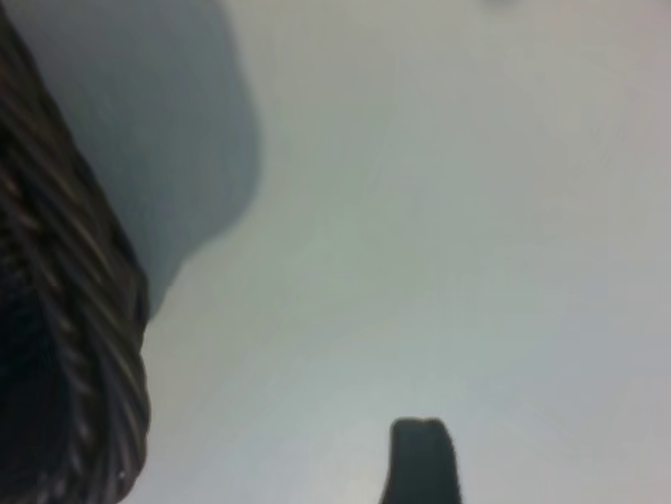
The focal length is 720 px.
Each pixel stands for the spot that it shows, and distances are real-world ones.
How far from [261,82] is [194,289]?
0.274 ft

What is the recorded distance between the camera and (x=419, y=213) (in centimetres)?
26.9

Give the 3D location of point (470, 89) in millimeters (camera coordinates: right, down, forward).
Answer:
(48, -58, 261)

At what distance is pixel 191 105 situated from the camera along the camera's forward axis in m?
0.271

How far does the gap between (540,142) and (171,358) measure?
0.534ft

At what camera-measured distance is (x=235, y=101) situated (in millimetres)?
269

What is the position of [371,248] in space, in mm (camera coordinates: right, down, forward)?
(14, -1, 273)

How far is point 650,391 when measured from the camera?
266 millimetres

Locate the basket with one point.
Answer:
[13,290]

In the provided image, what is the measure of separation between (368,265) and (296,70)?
0.253 ft

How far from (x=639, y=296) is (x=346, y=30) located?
0.141 metres

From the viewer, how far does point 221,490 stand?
294 millimetres

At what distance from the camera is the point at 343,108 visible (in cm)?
26.6

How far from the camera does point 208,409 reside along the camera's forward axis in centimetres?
29.0

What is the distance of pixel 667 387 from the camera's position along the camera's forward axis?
265 millimetres
